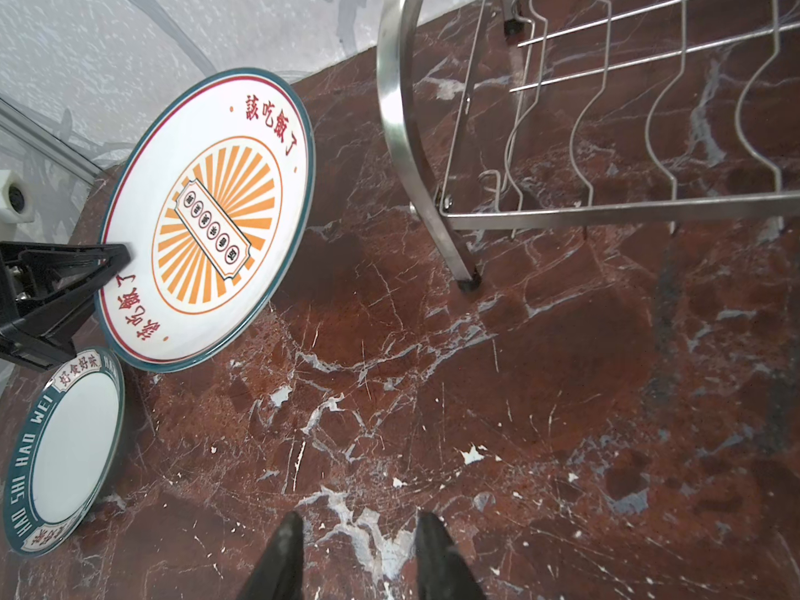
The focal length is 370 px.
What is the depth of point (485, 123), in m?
0.30
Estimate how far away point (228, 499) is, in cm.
29.6
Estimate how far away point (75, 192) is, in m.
0.73
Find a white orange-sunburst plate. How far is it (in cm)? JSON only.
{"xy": [230, 142], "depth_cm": 26.8}
